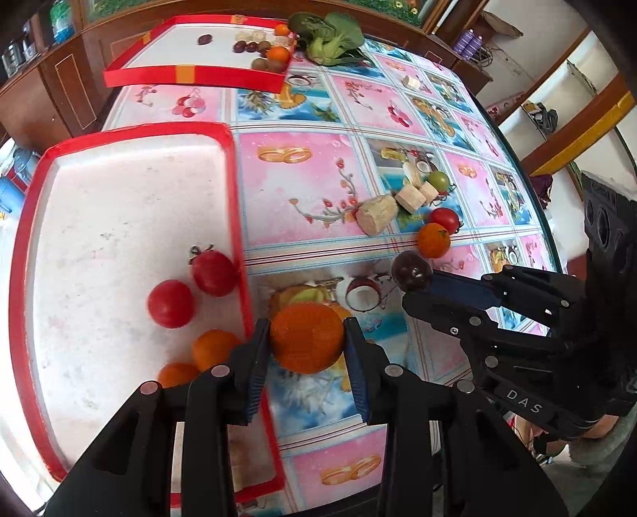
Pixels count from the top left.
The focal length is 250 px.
I want to know how far the surface at (503, 247) is from the camera.
Answer: about 0.280 meters
Estimate, in the real 3D scene, the distance from the surface at (503, 247) to the surface at (110, 343).
Answer: about 0.469 meters
What is the distance between the camera and the surface at (110, 343)?
Answer: about 0.127 meters
I'm trying to tell which is farther from the camera, the surface at (271, 75) or the surface at (229, 348).
Answer: the surface at (271, 75)
the depth at the surface at (308, 357)?
Answer: about 0.100 meters
which is nearer, the surface at (173, 188) or the surface at (335, 217)
Answer: the surface at (173, 188)
